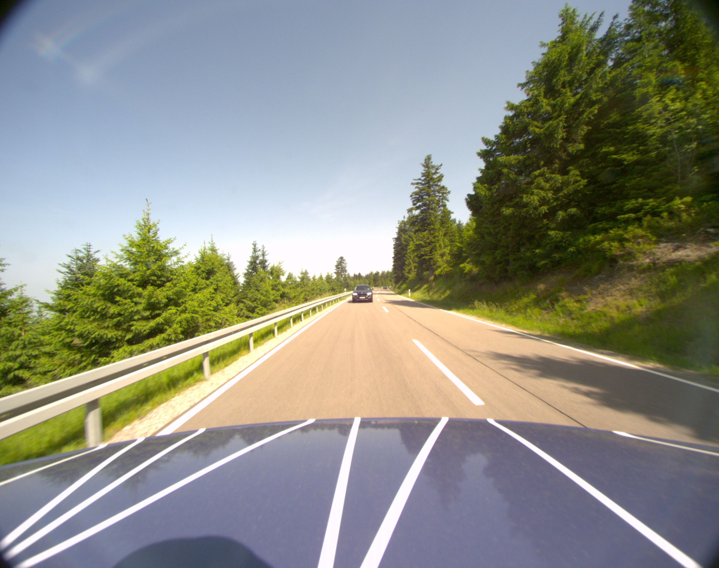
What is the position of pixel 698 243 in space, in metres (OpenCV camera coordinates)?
(10.72, -1.27, 8.28)

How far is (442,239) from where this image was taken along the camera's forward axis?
4887 centimetres

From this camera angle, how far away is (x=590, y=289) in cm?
1019

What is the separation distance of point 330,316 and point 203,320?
621cm

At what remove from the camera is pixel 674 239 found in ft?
29.7

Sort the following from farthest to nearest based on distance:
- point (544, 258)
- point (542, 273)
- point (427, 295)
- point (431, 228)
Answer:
point (431, 228), point (427, 295), point (542, 273), point (544, 258)

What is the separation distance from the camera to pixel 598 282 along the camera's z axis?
10141mm

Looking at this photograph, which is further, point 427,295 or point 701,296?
point 427,295

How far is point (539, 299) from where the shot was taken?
12337 millimetres

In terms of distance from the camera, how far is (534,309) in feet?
39.4

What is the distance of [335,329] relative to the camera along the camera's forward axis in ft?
32.9

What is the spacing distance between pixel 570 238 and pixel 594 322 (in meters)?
5.41

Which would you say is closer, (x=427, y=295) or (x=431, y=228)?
(x=427, y=295)

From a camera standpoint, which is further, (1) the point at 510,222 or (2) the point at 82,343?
(1) the point at 510,222

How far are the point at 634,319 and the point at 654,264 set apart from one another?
252 centimetres

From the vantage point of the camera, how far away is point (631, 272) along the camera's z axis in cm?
921

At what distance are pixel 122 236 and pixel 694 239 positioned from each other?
20775 millimetres

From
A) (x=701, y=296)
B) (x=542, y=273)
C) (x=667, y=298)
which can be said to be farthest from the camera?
(x=542, y=273)

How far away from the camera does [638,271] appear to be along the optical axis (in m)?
9.03

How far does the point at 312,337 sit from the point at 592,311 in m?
9.93

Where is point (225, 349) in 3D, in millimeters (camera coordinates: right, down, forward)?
(-2737, 1347, 5242)

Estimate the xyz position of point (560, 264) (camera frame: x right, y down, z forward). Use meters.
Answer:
(10.06, -0.96, 13.02)

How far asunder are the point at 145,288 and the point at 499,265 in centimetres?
1923
